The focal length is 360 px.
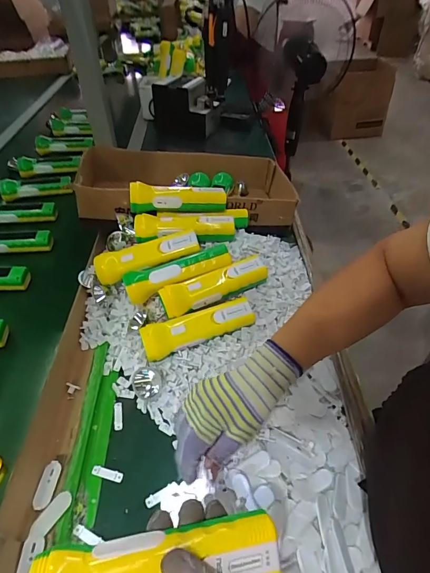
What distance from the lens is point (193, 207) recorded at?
0.63 metres

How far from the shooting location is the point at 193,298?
525mm

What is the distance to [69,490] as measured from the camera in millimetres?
409

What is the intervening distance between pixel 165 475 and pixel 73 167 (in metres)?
0.90

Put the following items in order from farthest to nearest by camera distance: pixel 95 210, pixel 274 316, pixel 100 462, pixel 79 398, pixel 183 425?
pixel 95 210 → pixel 274 316 → pixel 79 398 → pixel 100 462 → pixel 183 425

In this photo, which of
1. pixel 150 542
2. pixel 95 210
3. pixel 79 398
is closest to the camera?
pixel 150 542

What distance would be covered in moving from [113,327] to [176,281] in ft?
0.42

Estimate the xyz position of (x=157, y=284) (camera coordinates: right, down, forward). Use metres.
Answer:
(-0.086, -0.004, 0.539)

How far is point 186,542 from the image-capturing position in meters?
0.24

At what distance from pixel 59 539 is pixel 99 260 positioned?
0.36 m

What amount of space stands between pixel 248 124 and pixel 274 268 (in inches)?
32.28

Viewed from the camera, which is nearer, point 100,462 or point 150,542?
point 150,542

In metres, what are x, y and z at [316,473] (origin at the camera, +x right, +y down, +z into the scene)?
(0.110, 0.203, 0.394)

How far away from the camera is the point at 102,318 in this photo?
1.910 feet

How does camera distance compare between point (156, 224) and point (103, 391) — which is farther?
point (156, 224)

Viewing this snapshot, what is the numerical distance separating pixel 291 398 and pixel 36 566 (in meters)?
0.31

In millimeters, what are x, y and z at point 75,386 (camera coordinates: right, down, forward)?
(-193, 138, 503)

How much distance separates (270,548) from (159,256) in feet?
1.33

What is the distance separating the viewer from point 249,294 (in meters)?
0.57

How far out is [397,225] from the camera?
2.22m

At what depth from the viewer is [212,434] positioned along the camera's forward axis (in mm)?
357

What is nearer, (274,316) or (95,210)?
(274,316)

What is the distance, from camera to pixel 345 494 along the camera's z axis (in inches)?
15.72
